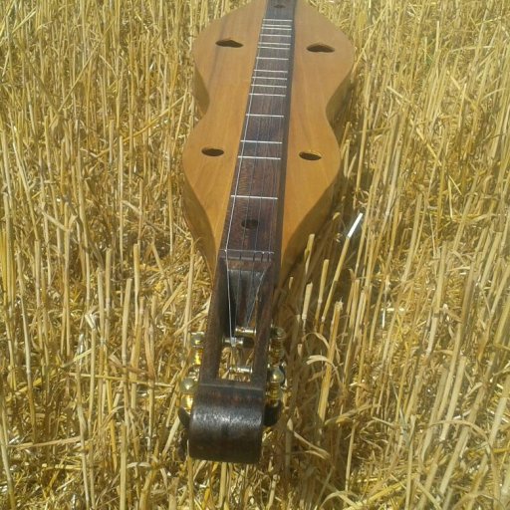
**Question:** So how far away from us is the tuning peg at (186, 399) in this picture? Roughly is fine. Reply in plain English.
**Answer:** The camera is separated from the tuning peg at (186, 399) by 63 cm.

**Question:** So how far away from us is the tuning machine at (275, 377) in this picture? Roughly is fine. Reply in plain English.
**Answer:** The camera is separated from the tuning machine at (275, 377) by 63 cm.

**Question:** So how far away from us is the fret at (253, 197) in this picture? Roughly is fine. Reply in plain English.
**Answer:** The camera is separated from the fret at (253, 197) by 78 cm.

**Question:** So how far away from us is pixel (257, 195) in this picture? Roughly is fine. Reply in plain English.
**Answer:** The camera is separated from pixel (257, 195) by 79 cm.

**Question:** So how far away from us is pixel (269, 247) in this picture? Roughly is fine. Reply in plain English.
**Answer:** The camera is separated from pixel (269, 247) by 73 cm.

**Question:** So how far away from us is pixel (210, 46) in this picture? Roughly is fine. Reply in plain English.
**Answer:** The camera is separated from pixel (210, 46) by 105 cm.

